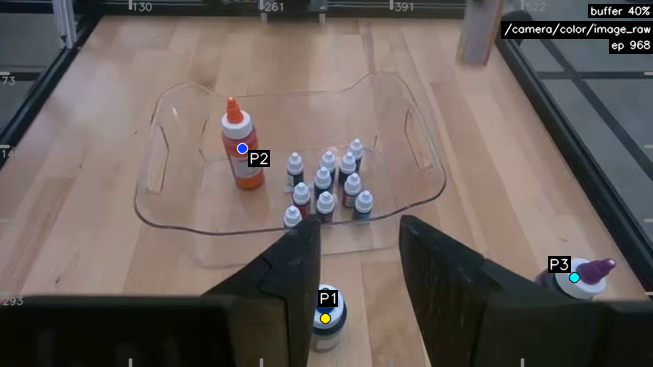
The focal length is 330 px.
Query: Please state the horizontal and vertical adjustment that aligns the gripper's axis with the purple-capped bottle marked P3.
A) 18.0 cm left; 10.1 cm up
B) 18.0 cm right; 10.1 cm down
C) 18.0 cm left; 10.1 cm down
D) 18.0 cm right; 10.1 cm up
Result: B)
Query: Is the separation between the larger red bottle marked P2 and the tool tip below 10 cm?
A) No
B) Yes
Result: A)
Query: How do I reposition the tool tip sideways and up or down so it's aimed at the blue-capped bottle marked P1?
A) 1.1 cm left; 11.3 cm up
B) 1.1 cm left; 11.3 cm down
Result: B)
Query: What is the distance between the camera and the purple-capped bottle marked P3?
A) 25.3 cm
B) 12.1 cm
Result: A)
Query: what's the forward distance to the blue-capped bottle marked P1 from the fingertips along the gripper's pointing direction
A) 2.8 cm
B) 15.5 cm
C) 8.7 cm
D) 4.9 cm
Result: C)
